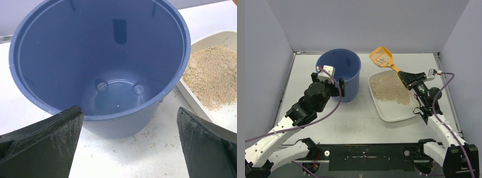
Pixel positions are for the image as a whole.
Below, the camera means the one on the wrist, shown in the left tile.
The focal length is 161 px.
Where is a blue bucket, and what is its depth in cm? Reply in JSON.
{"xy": [100, 55], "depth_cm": 41.4}
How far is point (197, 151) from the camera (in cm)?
9.8
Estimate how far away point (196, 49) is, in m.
0.499
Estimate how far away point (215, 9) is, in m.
0.653
